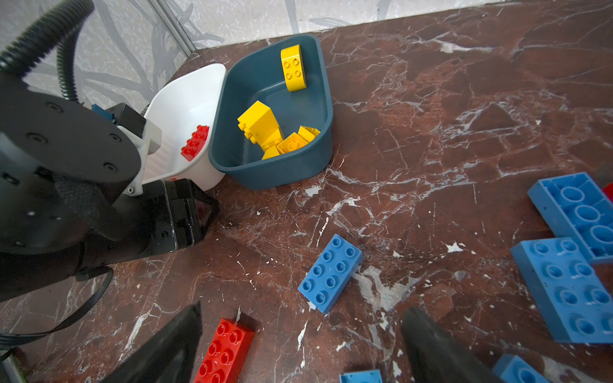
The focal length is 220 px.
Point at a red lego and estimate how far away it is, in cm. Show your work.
Pixel: (225, 351)
Opposite edges: (209, 346), (243, 362)
Apparent size = √((243 − 209)² + (362 − 346)²) = 38 px
True size ≈ 3.6 cm
Depth = focal length × true size ÷ apparent size = 220 × 3.6 ÷ 38 = 20.8 cm
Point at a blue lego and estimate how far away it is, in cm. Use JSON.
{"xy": [329, 274], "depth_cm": 20.5}
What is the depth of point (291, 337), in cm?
20.7
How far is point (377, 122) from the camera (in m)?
0.299
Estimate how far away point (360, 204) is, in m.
0.250
